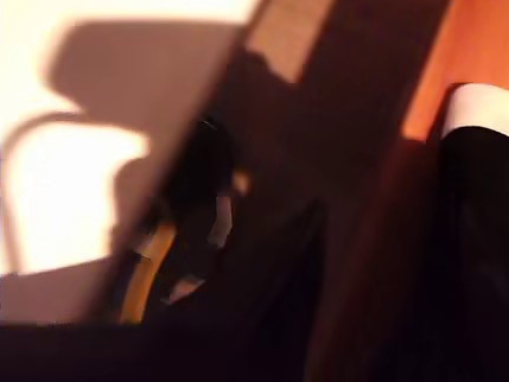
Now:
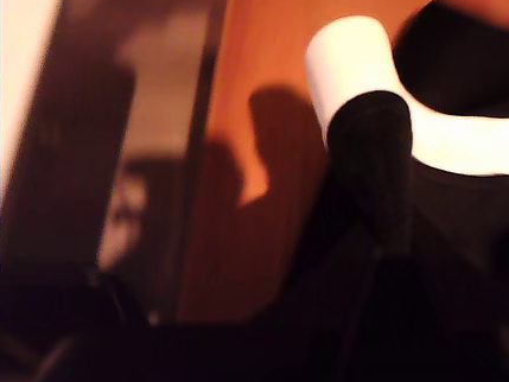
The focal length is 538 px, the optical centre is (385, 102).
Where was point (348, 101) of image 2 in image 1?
moved
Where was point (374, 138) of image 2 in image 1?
moved
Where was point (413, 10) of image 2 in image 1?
out of view
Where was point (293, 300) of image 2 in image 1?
on the gripper
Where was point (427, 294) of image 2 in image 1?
on the gripper
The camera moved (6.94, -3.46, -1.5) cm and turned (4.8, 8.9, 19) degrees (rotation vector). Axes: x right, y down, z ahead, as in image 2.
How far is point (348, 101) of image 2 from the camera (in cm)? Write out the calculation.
Same point in image 1: it moved, so can't triangulate
Depth ~ 14.0 cm
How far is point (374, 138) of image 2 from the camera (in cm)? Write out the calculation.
Same point in image 1: it moved, so can't triangulate
Depth ~ 13.0 cm
